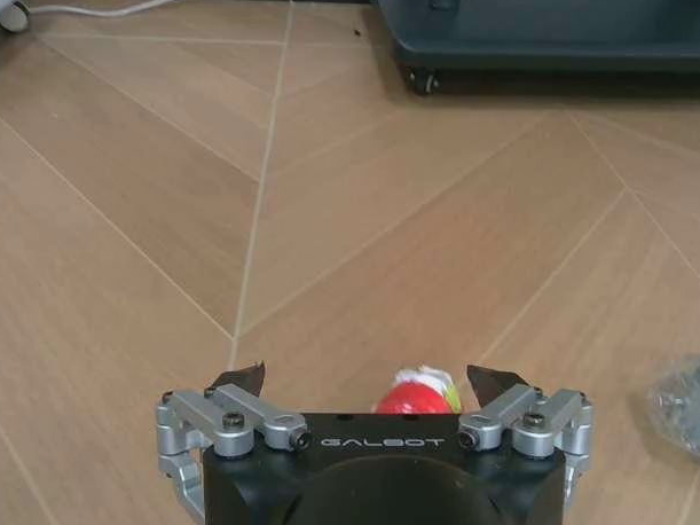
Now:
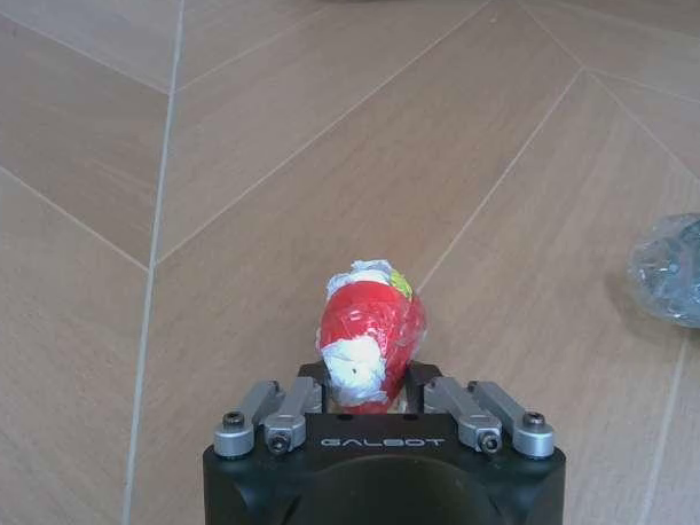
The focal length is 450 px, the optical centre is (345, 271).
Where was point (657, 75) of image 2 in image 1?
[697, 202]
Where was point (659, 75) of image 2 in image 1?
[699, 202]
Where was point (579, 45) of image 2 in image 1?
[625, 165]
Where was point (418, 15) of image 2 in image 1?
[479, 124]
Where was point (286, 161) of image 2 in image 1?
[354, 253]
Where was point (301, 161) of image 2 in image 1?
[367, 254]
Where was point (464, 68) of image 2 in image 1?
[517, 179]
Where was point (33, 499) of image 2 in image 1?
[133, 524]
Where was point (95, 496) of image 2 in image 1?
out of view
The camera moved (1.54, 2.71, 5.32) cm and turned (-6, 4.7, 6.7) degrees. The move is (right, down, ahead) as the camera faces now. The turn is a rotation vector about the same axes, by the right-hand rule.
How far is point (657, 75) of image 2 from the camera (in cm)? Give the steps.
Match in image 1: (697, 202)
Lens distortion: small
Without the rotation = (697, 202) rotated by (6, -4.7, -6.7) degrees = (636, 121)
Shift in y = 121 - 75 = 46 px
Pixels from centre = 121 - 271 = -150 px
Depth = (focal length * move down - pixels from centre * move ahead) / shift = (450 * 2.71 - (-150) * 5.32) / 46 = (1219.5 - (-798)) / 46 = 2017.5 / 46 = 43.9 cm
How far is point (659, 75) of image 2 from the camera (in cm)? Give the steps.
Match in image 1: (699, 202)
Lens distortion: small
Without the rotation = (699, 202) rotated by (6, -4.7, -6.7) degrees = (638, 121)
Shift in y = 121 - 75 = 46 px
Pixels from centre = 121 - 271 = -150 px
Depth = (focal length * move down - pixels from centre * move ahead) / shift = (450 * 2.71 - (-150) * 5.32) / 46 = (1219.5 - (-798)) / 46 = 2017.5 / 46 = 43.9 cm
